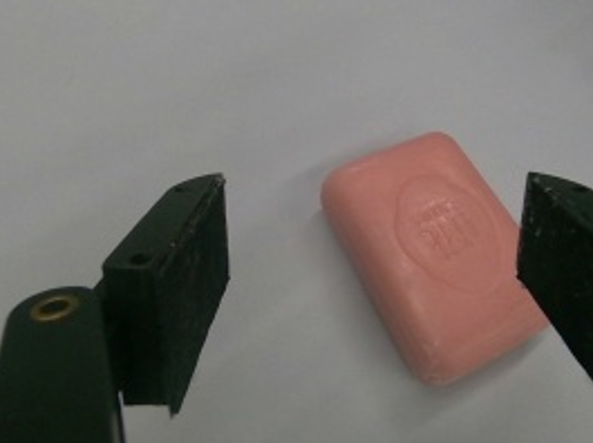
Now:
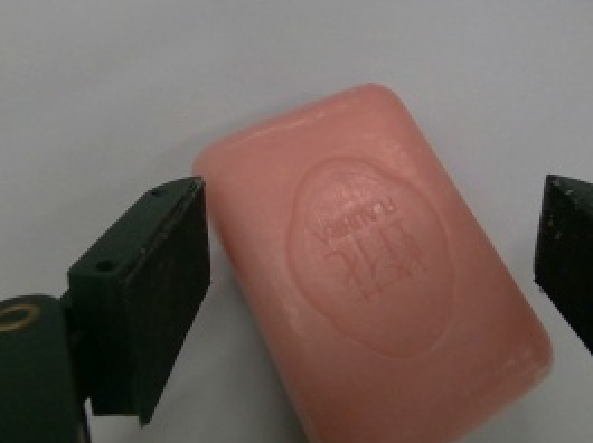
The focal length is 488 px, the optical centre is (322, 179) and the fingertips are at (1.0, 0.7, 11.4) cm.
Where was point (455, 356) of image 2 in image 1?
[505, 294]
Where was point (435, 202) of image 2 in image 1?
[484, 203]
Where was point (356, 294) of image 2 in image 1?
[441, 255]
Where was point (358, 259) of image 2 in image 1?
[439, 235]
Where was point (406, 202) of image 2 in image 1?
[466, 202]
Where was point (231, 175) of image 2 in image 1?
[353, 185]
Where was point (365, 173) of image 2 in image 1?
[439, 184]
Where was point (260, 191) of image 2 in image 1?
[374, 194]
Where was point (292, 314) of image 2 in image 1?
[401, 266]
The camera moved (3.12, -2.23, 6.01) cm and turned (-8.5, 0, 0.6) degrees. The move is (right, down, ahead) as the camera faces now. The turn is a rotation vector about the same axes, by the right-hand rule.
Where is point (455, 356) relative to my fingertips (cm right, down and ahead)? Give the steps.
Same point in image 1: (505, 294)
Lens distortion: small
Without the rotation = (505, 294) rotated by (8.5, 0, -0.6) degrees = (502, 218)
Parallax in y = 218 - 356 = -138 px
Pixels from centre = 218 - 179 = 39 px
Depth = (focal length * move down - pixels from centre * move ahead) / parallax = (488 * (-2.23) - 39 * 6.01) / (-138) = (-1088.24 - 234.39) / (-138) = -1322.63 / (-138) = 9.6 cm
Right of the camera = (x - centre x) * depth / focal length = (455 - 322) * 9.6 / 488 = 2.6 cm
Down from the camera = (y - centre y) * depth / focal length = (356 - 179) * 9.6 / 488 = 3.5 cm
Offset = (right, down, depth) - fingertips = (2.6, 3.5, 9.6) - (1.0, 0.7, 11.4) = (1.6, 2.8, -1.8) cm
Between the fingers? no
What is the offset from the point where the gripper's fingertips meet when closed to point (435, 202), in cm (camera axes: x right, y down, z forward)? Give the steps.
Same point in image 1: (484, 203)
Lens distortion: small
Without the rotation = (484, 203) rotated by (8.5, 0, -0.6) degrees = (485, 129)
Parallax in y = 129 - 202 = -73 px
Pixels from centre = 129 - 179 = -50 px
Depth = (focal length * move down - pixels from centre * move ahead) / parallax = (488 * (-2.23) - (-50) * 6.01) / (-73) = (-1088.24 - (-300.5)) / (-73) = -787.74 / (-73) = 10.8 cm
Right of the camera = (x - centre x) * depth / focal length = (435 - 322) * 10.8 / 488 = 2.5 cm
Down from the camera = (y - centre y) * depth / focal length = (202 - 179) * 10.8 / 488 = 0.5 cm
Offset = (right, down, depth) - fingertips = (2.5, 0.5, 10.8) - (1.0, 0.7, 11.4) = (1.5, -0.2, -0.6) cm
Between the fingers? yes
